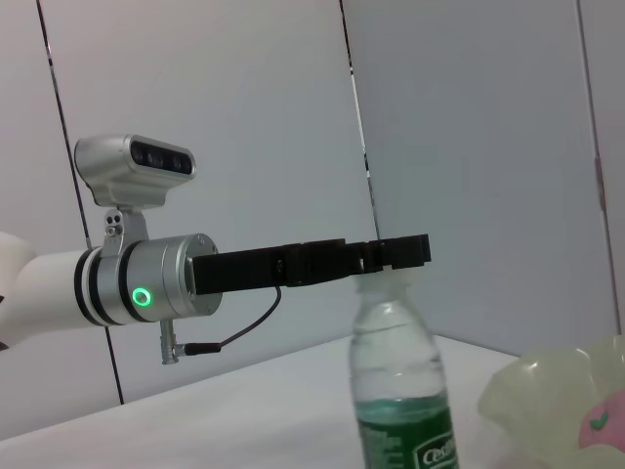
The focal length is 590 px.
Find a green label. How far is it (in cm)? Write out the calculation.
Location: (398, 442)
Endpoints: (364, 450), (453, 438)
Apparent size = sqrt((453 - 364)**2 + (450 - 438)**2) = 90 px
Actual size ~ 5.4 cm
Distance from the camera = focal length * actual size / apparent size = 590 * 5.4 / 90 = 35.4 cm
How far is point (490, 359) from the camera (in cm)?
69.3
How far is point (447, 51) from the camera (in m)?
0.675
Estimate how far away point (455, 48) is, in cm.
66.2
